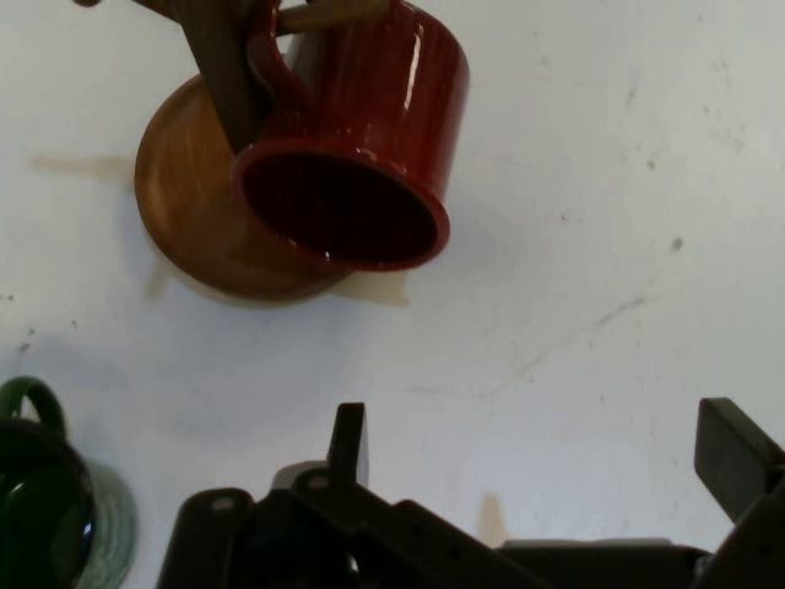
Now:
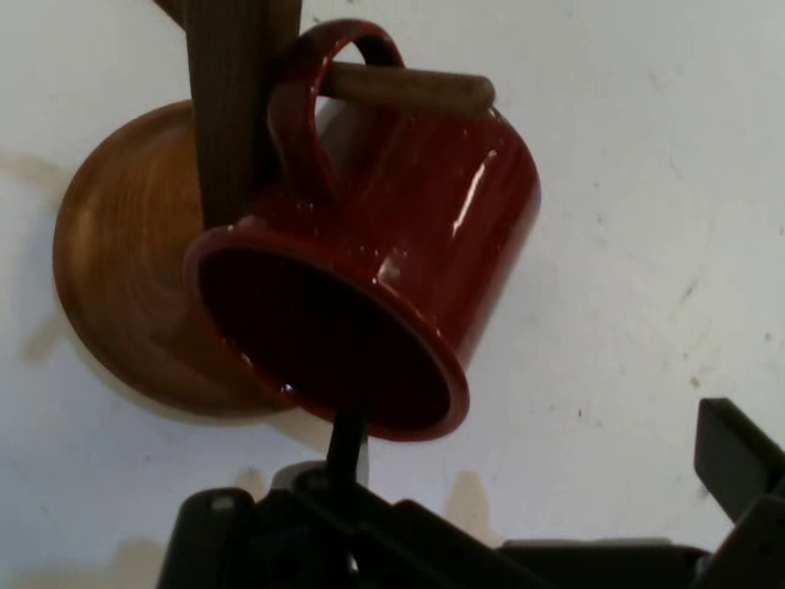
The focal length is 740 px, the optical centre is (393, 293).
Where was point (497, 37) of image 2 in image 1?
out of view
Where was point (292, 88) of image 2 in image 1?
[258, 37]
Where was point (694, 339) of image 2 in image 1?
[644, 132]
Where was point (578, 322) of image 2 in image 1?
[545, 148]
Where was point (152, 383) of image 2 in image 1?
[240, 286]
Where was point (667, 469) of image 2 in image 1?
[642, 237]
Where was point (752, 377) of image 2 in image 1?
[698, 146]
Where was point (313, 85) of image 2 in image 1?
[271, 30]
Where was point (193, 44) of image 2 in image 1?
[187, 32]
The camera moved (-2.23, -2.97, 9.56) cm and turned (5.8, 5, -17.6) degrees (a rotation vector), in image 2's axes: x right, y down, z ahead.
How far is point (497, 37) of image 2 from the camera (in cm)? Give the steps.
Same point in image 1: out of view, so can't triangulate
Depth by eye ≈ 42.1 cm
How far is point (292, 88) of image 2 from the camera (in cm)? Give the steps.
Same point in image 1: (258, 37)
Lens distortion: small
With the camera's turn undone = (258, 37) rotated by (-5.8, -5, 17.6) degrees = (268, 76)
Parallax in x = 268 - 292 = -24 px
Pixels from centre = 268 - 393 = -125 px
Depth = (focal length · move right - pixels from centre · move ahead) / parallax = (740 · (-2.23) - (-125) · 9.56) / (-24) = (-1650.2 - (-1195)) / (-24) = -455.2 / (-24) = 19.0 cm
